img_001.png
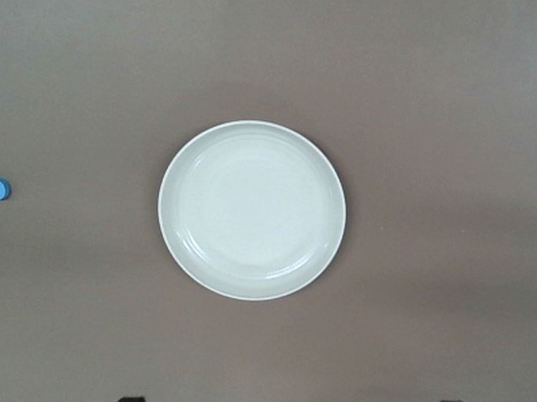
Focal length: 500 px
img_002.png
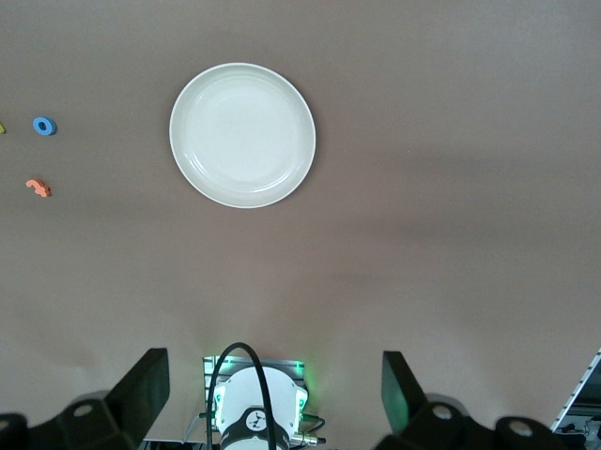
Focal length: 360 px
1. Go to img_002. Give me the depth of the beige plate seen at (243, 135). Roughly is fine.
51cm
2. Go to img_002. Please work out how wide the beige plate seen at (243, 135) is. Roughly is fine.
20cm
